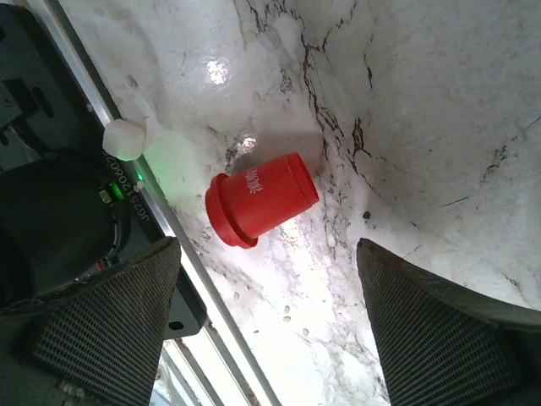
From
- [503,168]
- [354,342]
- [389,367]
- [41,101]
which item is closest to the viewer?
[389,367]

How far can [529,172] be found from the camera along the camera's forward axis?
0.131 m

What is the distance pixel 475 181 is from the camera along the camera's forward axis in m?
0.138

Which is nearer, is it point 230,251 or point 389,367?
point 389,367

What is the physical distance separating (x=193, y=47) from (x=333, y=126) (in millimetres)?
70

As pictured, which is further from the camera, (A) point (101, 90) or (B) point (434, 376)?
(A) point (101, 90)

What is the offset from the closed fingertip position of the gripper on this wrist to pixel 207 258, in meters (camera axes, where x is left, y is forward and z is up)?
(0.029, 0.039, -0.013)

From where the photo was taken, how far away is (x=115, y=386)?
0.287ft

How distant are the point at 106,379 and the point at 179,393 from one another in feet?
0.628

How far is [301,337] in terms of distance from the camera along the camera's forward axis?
19.4cm

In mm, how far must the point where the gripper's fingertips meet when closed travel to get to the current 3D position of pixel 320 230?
35

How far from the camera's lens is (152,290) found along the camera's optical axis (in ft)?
0.375

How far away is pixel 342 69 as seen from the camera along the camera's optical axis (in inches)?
5.27

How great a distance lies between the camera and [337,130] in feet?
0.471

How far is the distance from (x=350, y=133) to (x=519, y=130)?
6.4cm

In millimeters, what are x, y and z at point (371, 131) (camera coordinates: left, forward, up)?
(-43, 140, 31)

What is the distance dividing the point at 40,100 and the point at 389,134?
0.163 m

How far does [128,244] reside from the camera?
0.177m

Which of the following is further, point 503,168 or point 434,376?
point 503,168

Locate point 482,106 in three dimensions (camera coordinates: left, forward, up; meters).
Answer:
(-0.082, 0.127, 0.038)

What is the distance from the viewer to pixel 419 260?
15.7 cm

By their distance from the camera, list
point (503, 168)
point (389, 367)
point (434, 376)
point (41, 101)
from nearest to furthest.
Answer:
point (434, 376), point (389, 367), point (503, 168), point (41, 101)

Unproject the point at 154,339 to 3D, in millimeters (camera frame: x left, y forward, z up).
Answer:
(41, 116, -48)

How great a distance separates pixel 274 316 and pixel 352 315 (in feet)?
0.146

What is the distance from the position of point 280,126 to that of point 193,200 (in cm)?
6.2

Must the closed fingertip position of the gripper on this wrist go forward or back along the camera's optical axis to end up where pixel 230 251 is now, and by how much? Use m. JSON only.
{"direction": "forward", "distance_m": 0.033}

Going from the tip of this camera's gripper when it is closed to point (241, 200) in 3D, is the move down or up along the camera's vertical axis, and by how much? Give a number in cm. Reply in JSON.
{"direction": "up", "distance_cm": 1.9}
